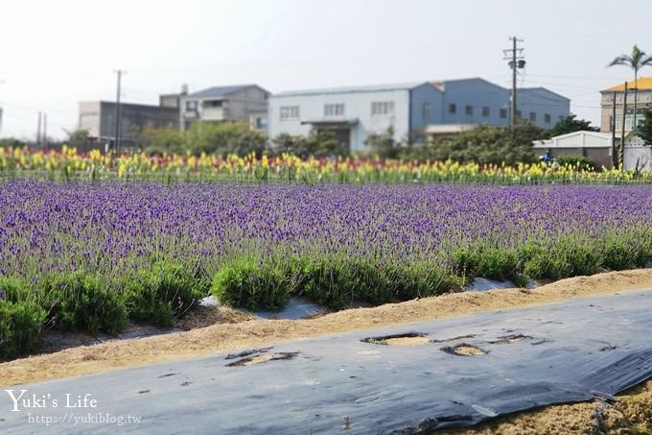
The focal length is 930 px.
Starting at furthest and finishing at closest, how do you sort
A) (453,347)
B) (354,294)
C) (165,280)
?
1. (354,294)
2. (165,280)
3. (453,347)

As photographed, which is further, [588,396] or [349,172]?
[349,172]

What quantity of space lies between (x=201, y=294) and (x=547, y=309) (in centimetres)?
271

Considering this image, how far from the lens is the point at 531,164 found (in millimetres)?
27000

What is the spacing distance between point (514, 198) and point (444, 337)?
991cm

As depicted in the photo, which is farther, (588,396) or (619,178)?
(619,178)

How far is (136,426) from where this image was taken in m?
3.67

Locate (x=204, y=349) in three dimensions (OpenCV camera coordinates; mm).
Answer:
(-762, 825, 5820)

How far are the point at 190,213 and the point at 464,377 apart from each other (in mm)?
5787

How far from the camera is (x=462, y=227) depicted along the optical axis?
1096 centimetres

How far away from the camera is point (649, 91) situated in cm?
2133

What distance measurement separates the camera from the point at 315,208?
437 inches

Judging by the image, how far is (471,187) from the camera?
19.7 metres

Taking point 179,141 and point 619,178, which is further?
point 179,141

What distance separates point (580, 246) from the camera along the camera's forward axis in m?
11.1

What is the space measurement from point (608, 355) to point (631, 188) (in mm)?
15901

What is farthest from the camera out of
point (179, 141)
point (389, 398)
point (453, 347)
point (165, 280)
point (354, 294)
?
point (179, 141)

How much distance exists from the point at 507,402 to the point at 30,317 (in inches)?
122

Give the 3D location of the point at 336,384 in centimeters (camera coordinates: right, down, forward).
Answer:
(5, 77, 428)

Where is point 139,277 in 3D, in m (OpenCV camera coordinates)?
(-1.39, 0.44, 6.91)

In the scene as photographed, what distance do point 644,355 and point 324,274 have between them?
3133 mm

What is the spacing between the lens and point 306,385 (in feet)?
14.0

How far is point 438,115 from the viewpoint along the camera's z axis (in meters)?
54.3
